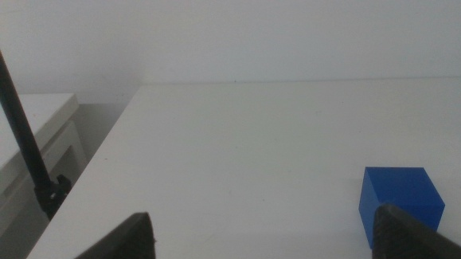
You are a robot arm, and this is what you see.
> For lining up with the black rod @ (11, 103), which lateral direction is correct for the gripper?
left
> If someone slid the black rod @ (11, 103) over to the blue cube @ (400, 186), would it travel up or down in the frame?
down
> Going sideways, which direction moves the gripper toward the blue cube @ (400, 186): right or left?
right
